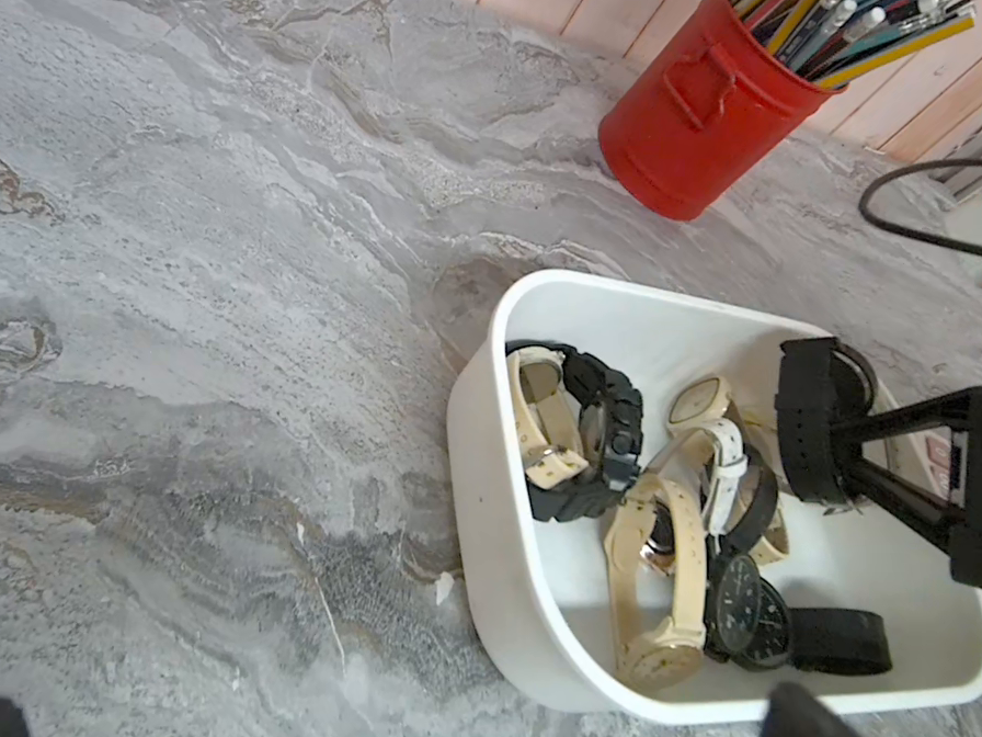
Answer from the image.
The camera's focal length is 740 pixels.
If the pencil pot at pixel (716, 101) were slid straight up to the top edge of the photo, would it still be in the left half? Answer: no
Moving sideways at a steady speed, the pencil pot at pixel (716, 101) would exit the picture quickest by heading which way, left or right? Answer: right
